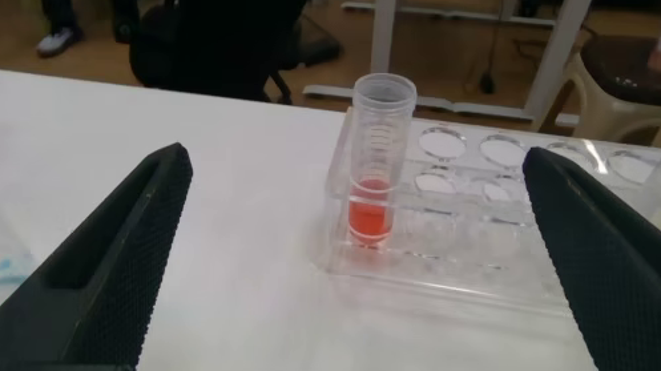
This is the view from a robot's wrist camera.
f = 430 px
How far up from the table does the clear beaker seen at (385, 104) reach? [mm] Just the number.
120
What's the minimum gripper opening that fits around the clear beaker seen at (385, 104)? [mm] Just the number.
28
